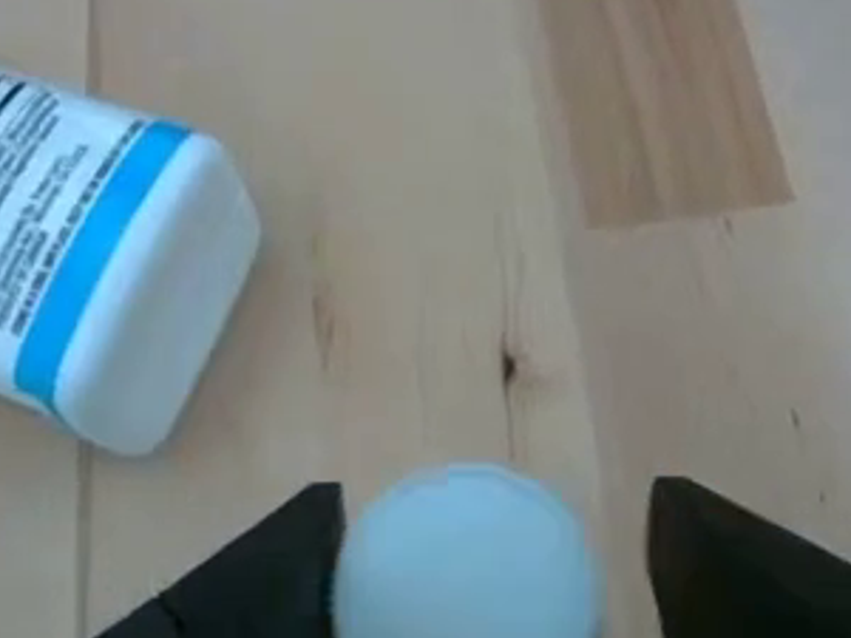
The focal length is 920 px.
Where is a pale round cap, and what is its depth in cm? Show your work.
Position in the image: (469, 571)
Endpoints: (336, 601), (599, 601)
Size in the image = 599 - 336 = 263 px
Actual size ≈ 2.5 cm
Depth = focal length · actual size / size in the image = 920 · 2.5 / 263 = 8.7 cm
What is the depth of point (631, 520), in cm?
15.0
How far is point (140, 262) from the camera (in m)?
0.133
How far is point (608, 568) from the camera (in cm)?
14.8
